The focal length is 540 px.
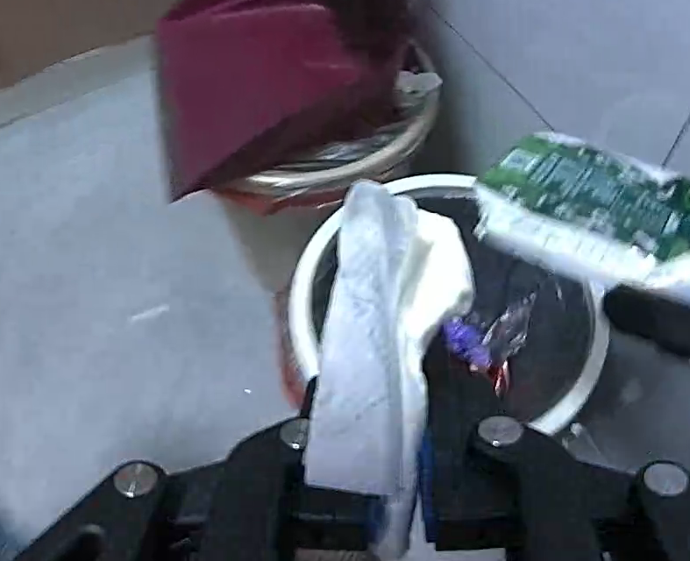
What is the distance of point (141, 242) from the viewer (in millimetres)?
759

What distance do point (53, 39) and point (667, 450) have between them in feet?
3.582

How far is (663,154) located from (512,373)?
0.263 meters

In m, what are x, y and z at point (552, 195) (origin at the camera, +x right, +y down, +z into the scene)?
(0.078, -0.031, 0.189)

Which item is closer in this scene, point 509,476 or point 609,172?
point 509,476

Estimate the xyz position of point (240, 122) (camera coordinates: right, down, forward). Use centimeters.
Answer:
(-9.4, -13.6, 45.3)

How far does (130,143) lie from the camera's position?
0.855 meters

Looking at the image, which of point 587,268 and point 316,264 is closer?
point 587,268

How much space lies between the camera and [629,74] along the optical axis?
13.01 inches

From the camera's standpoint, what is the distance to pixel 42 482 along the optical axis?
58.3 centimetres

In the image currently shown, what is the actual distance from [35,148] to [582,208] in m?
0.962

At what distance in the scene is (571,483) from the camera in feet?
0.237

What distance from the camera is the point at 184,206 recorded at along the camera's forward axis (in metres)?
0.789

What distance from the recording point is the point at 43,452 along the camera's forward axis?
60.3cm

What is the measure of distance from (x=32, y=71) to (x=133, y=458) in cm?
69.9

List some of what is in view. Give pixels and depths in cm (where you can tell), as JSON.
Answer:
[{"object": "grey tiled floor", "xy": [58, 263], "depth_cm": 74.0}, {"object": "maroon dustpan", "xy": [251, 88], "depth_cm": 47.9}, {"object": "crumpled white tissue", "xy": [382, 324]}, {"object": "white-rimmed trash bin", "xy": [312, 289], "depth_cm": 41.8}]

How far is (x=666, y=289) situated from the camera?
15.2 centimetres

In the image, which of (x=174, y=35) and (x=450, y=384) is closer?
(x=450, y=384)
